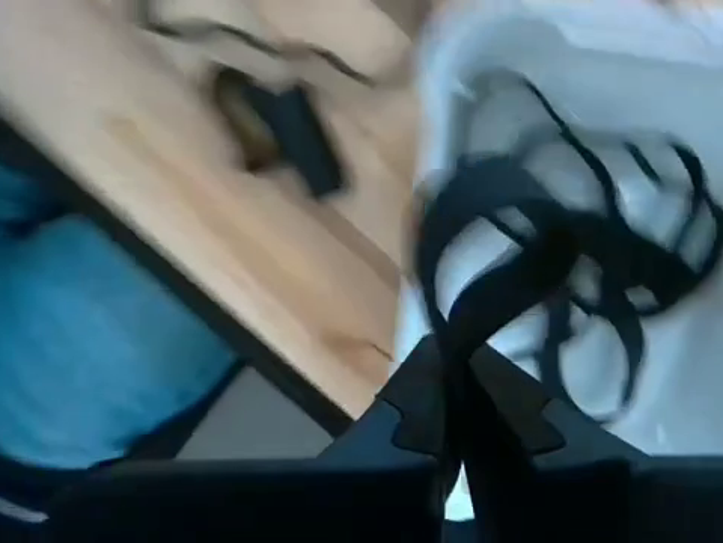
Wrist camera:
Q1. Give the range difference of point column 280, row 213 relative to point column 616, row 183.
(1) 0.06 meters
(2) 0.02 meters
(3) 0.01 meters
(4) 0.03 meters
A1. 1

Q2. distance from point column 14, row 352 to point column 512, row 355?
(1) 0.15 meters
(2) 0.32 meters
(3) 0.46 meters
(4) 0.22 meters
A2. 3

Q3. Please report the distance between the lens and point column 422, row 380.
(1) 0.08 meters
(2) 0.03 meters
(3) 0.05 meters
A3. 1

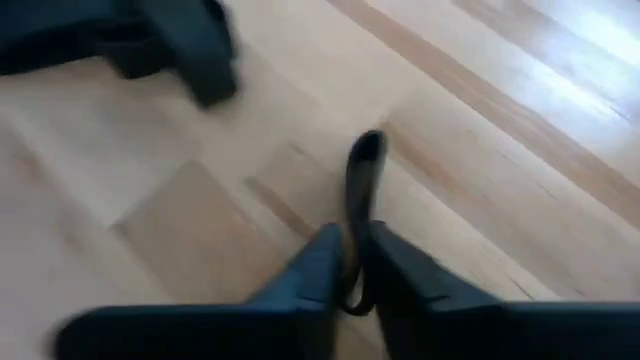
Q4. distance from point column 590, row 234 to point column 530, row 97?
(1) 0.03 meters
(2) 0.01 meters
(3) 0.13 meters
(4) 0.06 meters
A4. 4

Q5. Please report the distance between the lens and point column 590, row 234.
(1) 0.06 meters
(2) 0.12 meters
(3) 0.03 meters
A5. 2

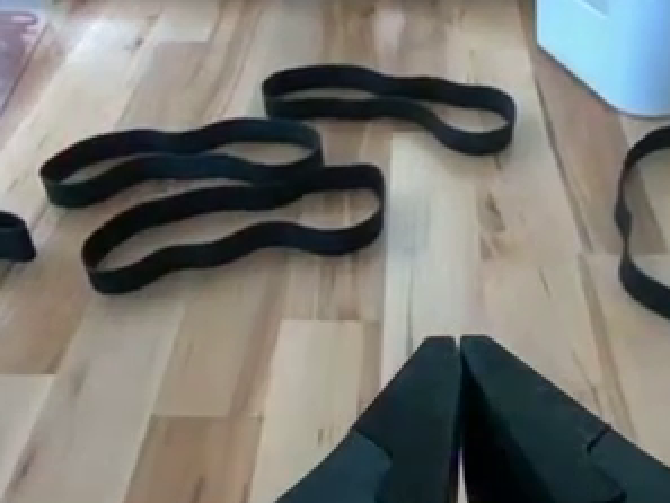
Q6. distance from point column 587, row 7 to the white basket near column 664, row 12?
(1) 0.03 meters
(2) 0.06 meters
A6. 2

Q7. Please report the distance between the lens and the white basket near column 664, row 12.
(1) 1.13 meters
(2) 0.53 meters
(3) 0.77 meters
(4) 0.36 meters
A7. 4

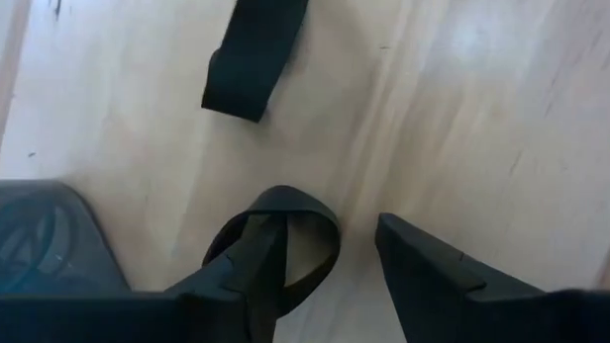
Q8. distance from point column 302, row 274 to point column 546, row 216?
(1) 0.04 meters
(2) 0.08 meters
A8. 2

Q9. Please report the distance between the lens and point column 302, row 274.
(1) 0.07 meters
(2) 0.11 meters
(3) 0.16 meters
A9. 2

